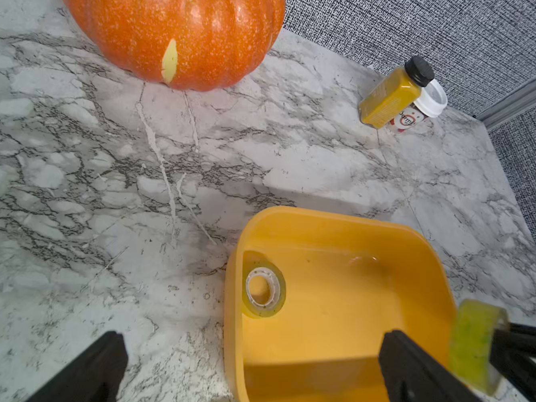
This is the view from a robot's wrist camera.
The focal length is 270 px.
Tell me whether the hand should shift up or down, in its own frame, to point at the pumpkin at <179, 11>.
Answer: up
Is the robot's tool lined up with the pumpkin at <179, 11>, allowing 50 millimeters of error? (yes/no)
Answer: No
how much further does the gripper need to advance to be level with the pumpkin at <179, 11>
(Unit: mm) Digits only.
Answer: 193
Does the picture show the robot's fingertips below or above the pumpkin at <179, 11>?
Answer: Below
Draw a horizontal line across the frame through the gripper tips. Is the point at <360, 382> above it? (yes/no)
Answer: No
